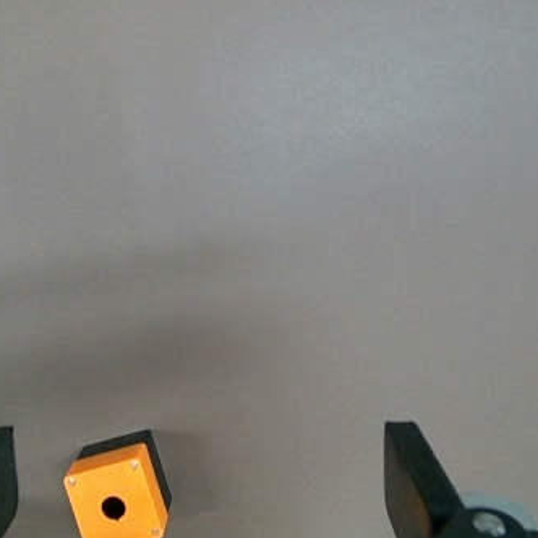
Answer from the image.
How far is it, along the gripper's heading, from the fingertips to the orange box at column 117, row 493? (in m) 0.361
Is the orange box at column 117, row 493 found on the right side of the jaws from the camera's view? No.
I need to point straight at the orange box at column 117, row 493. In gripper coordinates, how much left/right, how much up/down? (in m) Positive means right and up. -0.095, -0.236
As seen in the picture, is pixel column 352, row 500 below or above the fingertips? Below.
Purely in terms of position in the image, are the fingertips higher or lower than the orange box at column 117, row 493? Higher.
